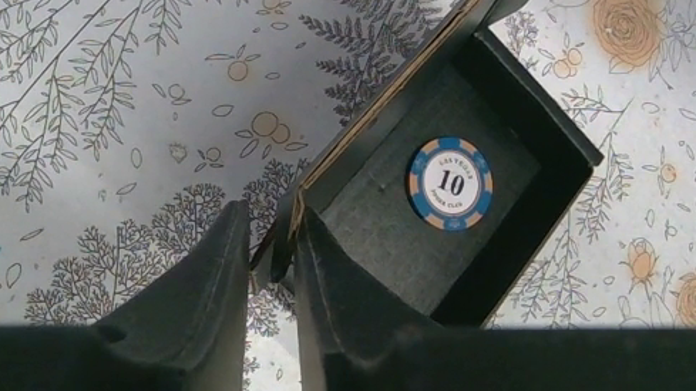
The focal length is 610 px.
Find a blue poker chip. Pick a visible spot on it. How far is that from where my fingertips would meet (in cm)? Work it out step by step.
Where the fingertips would meet: at (274, 214), depth ≈ 14.9 cm
Blue poker chip: at (450, 179), depth ≈ 26.0 cm
Forward = object depth − fingertip depth = 26.0 − 14.9 = 11.1 cm
Right of the fingertips ≈ 7.3 cm
Down from the fingertips ≈ -0.1 cm
Distance = √(forward² + right² + down²) = √(11.1² + 7.3² + (-0.1)²) = 13.3 cm
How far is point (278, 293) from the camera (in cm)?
24.0
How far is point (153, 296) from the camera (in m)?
0.089
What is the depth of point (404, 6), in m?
0.273
